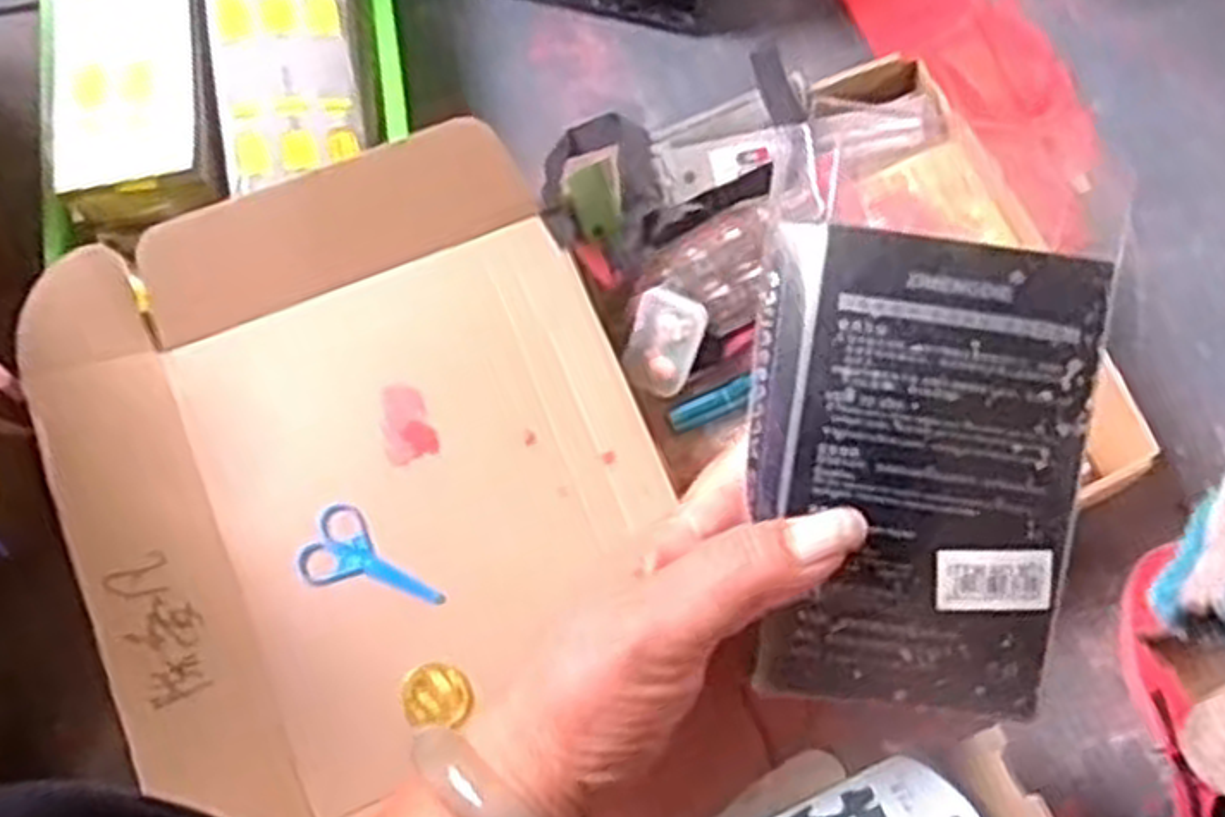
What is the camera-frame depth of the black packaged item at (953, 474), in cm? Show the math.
Opposite edges: (929, 234), (929, 711)
True size across the line of sight: about 12.2 cm
Size in pixels = 711 - 234 = 477 px
Focal length: about 1230 px
Distance = focal length * true size / size in pixels = 1230 * 12.2 / 477 = 31.5 cm
